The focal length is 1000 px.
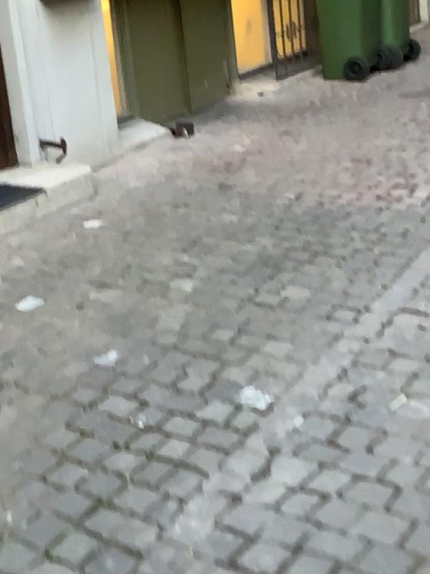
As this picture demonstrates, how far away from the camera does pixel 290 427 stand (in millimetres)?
2733

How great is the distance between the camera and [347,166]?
16.4 ft

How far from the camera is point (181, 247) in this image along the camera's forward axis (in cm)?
405

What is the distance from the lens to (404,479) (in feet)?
8.05

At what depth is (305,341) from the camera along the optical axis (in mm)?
3227

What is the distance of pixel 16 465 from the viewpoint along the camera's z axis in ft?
8.57

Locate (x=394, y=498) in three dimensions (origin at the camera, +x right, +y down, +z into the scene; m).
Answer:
(0.40, 0.47, 2.39)

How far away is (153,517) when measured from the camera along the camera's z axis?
2390 mm

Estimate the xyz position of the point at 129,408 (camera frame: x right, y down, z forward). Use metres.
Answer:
(-0.24, 0.34, 2.87)

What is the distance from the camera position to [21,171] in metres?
4.87

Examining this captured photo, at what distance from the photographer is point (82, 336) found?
331 centimetres
